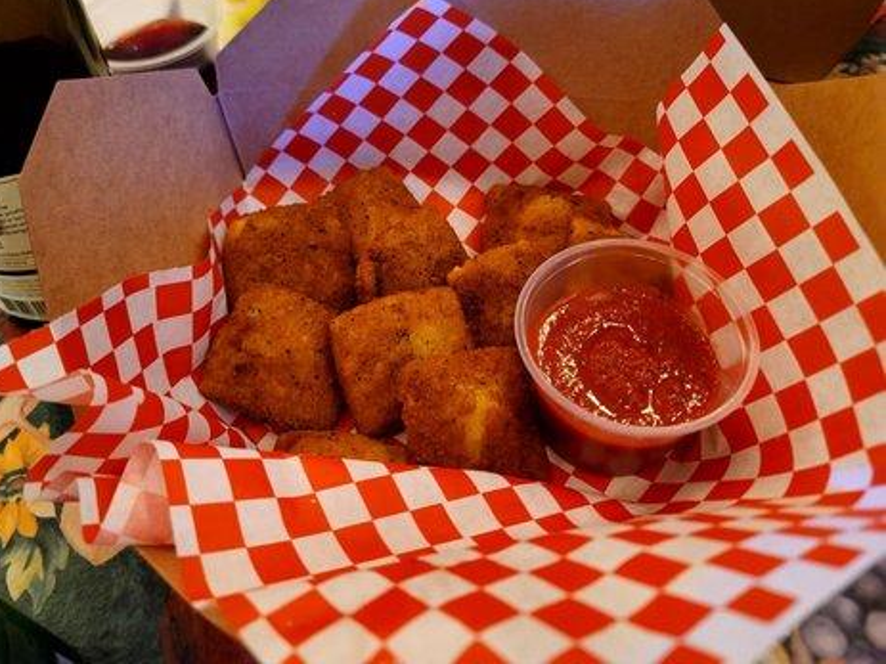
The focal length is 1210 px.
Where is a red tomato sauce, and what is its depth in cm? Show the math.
Position in the image: (628, 356)
Edges: (540, 324), (714, 387)
Size in the image = sqrt((714 - 540)**2 + (387 - 324)**2) = 185 px
True size ~ 5.5 cm
Depth = focal length * true size / size in the image = 1210 * 5.5 / 185 = 36.0 cm
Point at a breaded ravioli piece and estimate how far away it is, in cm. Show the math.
Position in the image: (473, 414)
Edges: (402, 374), (546, 456)
Size in the image = sqrt((546 - 402)**2 + (456 - 374)**2) = 166 px
True size ~ 4.9 cm
Depth = focal length * true size / size in the image = 1210 * 4.9 / 166 = 35.7 cm
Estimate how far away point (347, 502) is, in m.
0.325
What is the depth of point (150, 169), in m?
0.381
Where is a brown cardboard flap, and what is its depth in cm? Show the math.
Position in the image: (123, 180)
Edges: (44, 295), (198, 75)
Size in the image = sqrt((198 - 44)**2 + (295 - 75)**2) = 269 px
True size ~ 8.1 cm
Depth = focal length * true size / size in the image = 1210 * 8.1 / 269 = 36.4 cm
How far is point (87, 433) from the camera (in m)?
0.331
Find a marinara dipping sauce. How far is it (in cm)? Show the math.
Position in the image: (632, 351)
Edges: (515, 326), (754, 377)
Size in the image = sqrt((754 - 515)**2 + (377 - 326)**2) = 244 px
True size ~ 7.3 cm
Depth = focal length * true size / size in the image = 1210 * 7.3 / 244 = 36.2 cm
